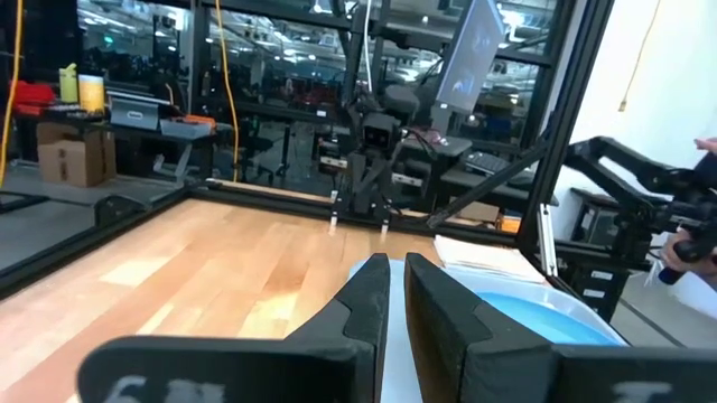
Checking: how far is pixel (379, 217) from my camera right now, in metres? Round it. Pixel (379, 217) sits about 0.79 metres away.
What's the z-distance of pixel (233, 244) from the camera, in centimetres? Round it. Depth: 60 centimetres.
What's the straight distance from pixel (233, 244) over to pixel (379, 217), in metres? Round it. The distance is about 0.31 metres.
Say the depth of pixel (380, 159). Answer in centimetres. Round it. Its depth is about 58 centimetres.
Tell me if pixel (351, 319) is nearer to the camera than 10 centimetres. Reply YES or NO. YES.
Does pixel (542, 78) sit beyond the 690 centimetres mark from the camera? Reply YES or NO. NO.
